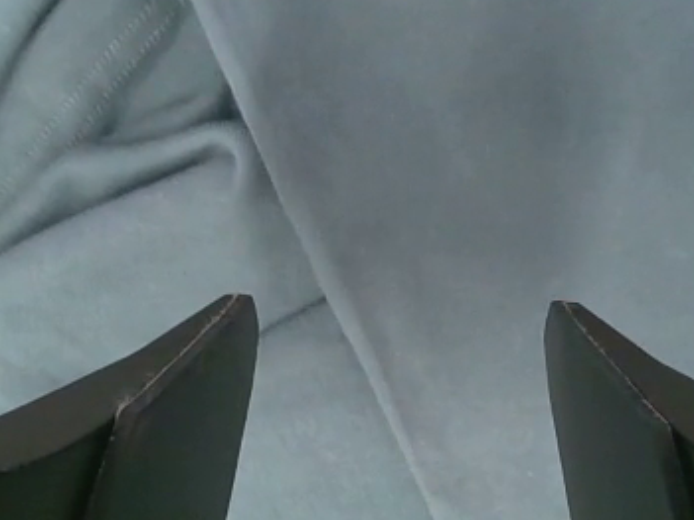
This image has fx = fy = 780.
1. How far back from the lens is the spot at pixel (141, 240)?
roughly 21.1 centimeters
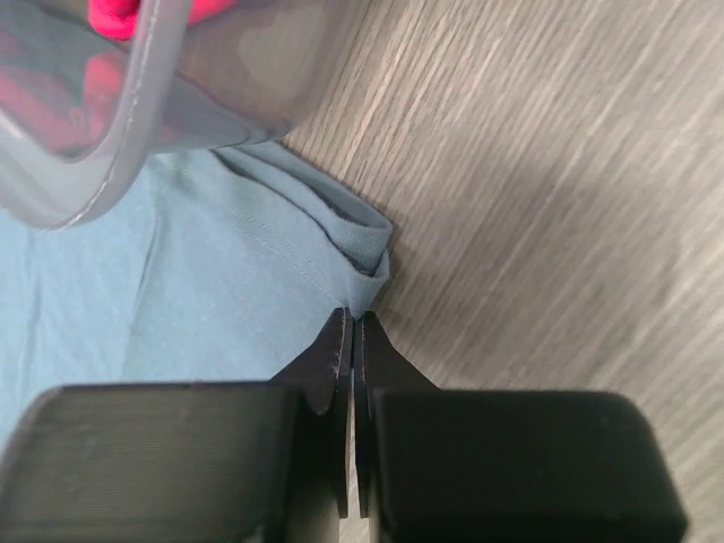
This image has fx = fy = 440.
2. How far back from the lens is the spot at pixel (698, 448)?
roughly 11.3 centimeters
